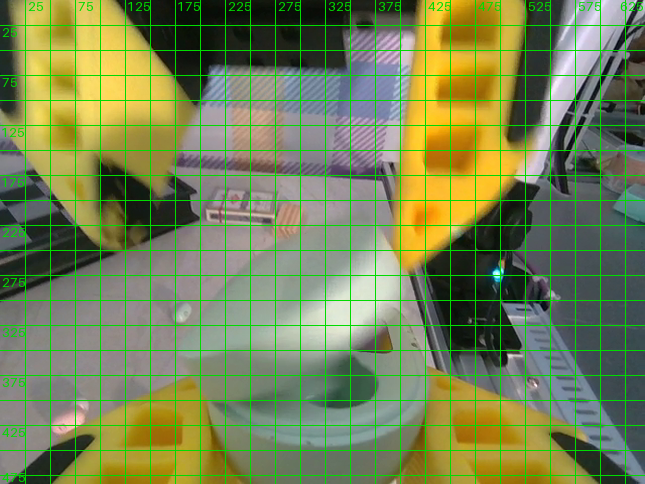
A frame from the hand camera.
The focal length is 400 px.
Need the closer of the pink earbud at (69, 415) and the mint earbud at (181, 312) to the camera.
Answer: the pink earbud
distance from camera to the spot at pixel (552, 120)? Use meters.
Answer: 0.318 metres
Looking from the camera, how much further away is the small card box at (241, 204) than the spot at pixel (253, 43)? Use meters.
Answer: 0.387 metres
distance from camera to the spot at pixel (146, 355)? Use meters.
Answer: 0.341 metres
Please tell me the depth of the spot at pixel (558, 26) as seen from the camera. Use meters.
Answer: 0.072 metres
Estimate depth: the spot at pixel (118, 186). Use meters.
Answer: 0.099 metres
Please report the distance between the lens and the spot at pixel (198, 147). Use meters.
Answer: 0.695 metres
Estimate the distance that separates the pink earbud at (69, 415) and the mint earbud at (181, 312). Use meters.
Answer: 0.118 metres
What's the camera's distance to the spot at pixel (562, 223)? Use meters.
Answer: 0.582 metres
